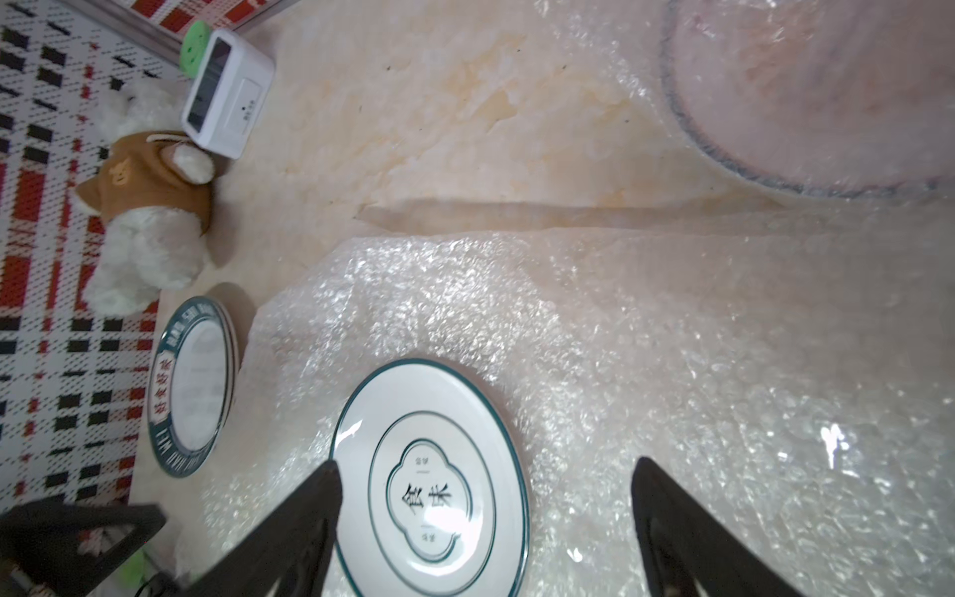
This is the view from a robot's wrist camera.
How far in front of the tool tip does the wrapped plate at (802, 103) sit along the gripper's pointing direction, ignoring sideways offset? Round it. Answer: 14 cm in the pointing direction.
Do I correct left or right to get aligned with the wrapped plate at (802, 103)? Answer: From what I can see, right.
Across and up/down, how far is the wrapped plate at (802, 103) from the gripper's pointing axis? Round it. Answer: It's 17 cm to the right and 9 cm up in the gripper's frame.
